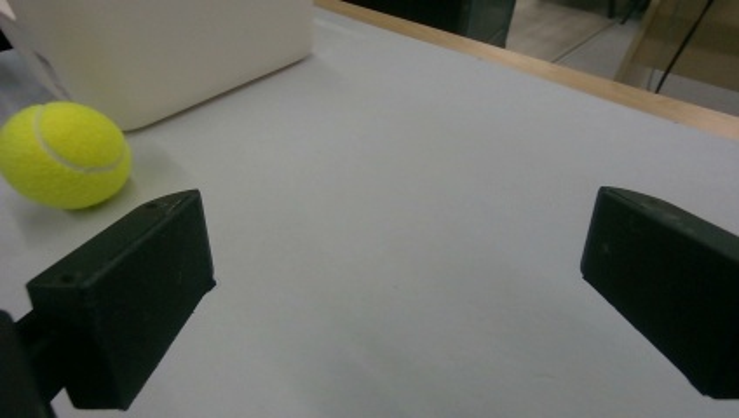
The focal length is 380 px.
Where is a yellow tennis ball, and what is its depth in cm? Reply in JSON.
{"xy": [65, 152], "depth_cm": 21.5}
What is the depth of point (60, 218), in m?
0.247
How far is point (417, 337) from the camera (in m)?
0.188
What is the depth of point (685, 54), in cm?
117.0
